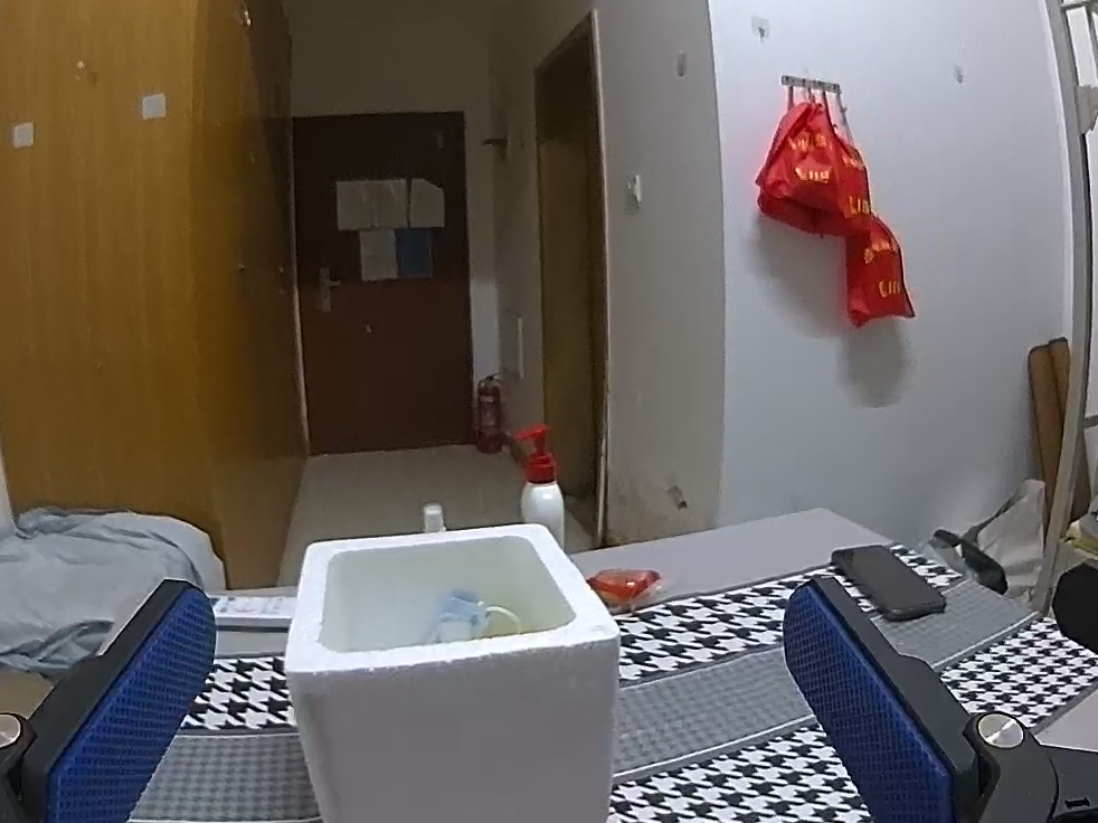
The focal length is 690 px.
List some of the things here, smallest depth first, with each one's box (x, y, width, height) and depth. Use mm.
1. black smartphone: [832, 545, 114, 77], 637 mm
2. red plastic packet: [587, 569, 75, 43], 683 mm
3. red bag: [756, 100, 114, 136], 1488 mm
4. red bag: [846, 215, 69, 112], 1622 mm
5. brown door: [536, 19, 70, 514], 2966 mm
6. brown door: [293, 113, 180, 341], 4089 mm
7. red fire extinguisher: [475, 376, 30, 78], 4092 mm

